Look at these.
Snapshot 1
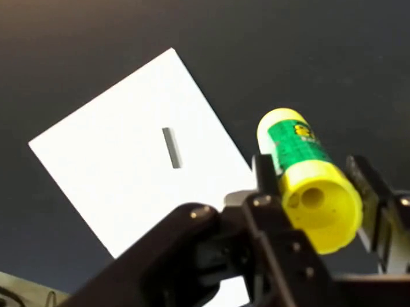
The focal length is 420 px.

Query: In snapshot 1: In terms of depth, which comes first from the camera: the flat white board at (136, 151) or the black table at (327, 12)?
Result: black table
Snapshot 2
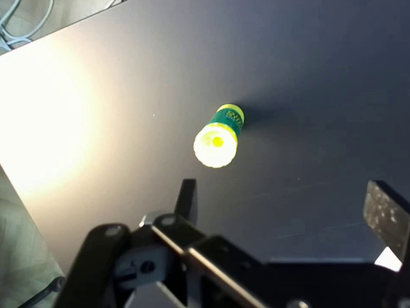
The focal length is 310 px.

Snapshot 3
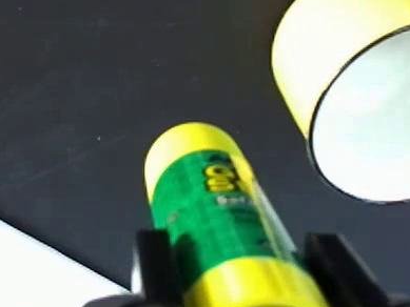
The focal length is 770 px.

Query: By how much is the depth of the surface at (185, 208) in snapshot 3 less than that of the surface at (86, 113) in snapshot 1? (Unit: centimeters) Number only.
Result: 30.9
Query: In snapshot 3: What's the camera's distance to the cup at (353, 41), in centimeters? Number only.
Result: 35.1
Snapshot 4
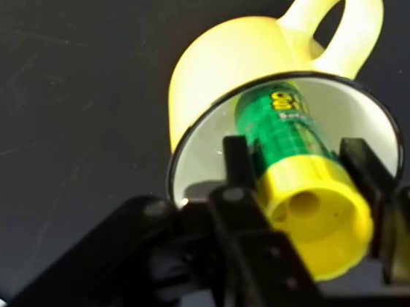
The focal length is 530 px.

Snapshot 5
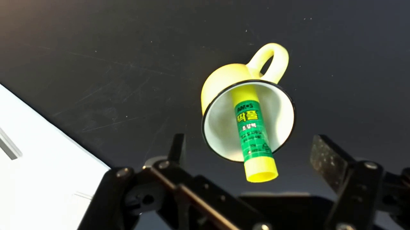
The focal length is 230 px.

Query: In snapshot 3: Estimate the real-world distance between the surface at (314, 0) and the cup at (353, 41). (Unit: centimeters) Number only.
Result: 5.7
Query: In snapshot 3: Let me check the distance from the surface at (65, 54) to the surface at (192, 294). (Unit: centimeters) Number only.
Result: 28.0
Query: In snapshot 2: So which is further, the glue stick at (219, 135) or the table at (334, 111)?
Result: table
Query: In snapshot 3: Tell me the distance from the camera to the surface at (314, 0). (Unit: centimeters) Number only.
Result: 40.0
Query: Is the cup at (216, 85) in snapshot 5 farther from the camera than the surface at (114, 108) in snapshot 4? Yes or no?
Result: no
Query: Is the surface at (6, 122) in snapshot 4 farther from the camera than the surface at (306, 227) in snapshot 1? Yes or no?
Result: yes
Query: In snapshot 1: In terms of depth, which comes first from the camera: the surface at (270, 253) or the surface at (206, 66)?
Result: surface at (270, 253)
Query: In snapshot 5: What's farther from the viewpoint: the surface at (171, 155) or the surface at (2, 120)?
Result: surface at (2, 120)
